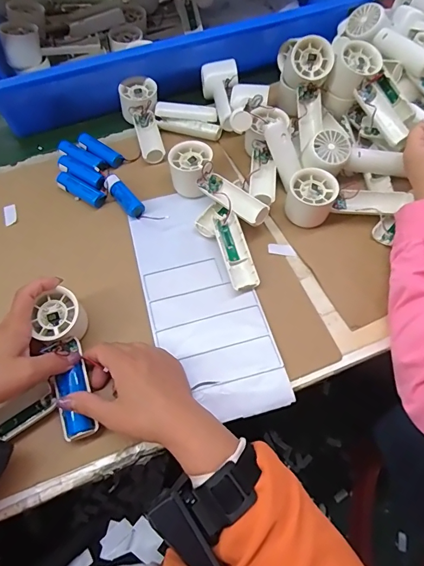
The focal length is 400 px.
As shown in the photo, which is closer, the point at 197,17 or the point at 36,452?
the point at 36,452

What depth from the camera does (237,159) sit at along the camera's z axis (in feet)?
1.910

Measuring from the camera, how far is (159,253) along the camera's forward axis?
49.8 centimetres

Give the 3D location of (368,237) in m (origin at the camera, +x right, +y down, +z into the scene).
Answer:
(0.196, -0.059, 0.509)

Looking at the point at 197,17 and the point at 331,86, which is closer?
the point at 331,86

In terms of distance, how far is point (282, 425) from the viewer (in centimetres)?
111.4

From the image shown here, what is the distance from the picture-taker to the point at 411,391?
40.2 centimetres

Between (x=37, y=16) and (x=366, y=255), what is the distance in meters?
0.630

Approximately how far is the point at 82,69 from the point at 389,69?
43.0 cm

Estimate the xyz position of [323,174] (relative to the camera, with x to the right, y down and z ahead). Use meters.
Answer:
(0.138, -0.135, 0.493)

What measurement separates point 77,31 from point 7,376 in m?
0.585

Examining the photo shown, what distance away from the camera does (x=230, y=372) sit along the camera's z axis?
43.1cm

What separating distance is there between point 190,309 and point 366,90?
0.388 meters

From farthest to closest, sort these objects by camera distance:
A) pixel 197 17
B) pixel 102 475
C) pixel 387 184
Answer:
1. pixel 197 17
2. pixel 387 184
3. pixel 102 475

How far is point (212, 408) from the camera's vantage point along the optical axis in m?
0.416

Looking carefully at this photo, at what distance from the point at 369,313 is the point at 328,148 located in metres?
0.212

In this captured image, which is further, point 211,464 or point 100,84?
point 100,84

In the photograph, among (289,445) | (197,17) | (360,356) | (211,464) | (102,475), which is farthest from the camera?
(289,445)

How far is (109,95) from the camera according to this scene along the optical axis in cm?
59.5

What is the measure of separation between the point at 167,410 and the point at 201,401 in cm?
6.8

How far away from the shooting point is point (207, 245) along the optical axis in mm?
501

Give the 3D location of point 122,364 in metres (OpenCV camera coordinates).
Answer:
(-0.083, 0.075, 0.374)

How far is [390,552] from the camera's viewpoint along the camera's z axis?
100.6 cm
